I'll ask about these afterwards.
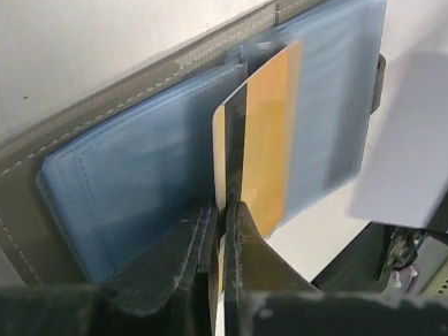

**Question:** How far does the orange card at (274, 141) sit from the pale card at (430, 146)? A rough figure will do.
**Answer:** Looks like 7 centimeters.

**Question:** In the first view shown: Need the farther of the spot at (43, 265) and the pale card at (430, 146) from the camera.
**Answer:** The pale card at (430, 146) is deeper.

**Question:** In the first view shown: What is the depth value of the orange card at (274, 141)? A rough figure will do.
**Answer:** It's 16 centimeters away.

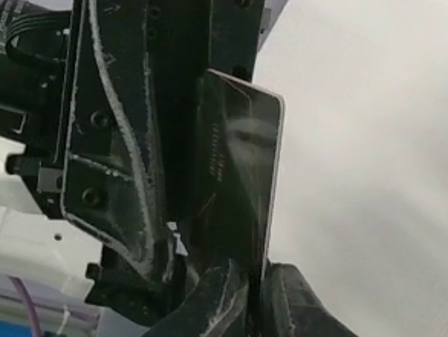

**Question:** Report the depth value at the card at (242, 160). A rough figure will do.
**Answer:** 15 centimeters, roughly.

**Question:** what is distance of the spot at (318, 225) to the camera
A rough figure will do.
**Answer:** Depth: 51 centimeters.

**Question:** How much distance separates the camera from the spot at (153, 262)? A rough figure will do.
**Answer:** It's roughly 18 centimeters from the lens.

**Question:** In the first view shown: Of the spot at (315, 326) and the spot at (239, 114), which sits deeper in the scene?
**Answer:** That would be the spot at (239, 114).

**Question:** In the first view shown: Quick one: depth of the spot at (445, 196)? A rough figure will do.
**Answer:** The depth is 19 centimeters.

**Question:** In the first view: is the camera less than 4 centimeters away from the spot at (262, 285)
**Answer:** No

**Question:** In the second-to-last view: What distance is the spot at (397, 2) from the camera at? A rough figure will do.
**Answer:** The spot at (397, 2) sits about 21 centimeters away.

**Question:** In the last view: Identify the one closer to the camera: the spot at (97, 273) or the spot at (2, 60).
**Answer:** Pretty sure it's the spot at (2, 60).

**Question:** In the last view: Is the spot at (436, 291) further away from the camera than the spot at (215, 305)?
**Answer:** Yes

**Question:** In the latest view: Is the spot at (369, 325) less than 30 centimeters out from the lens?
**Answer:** No

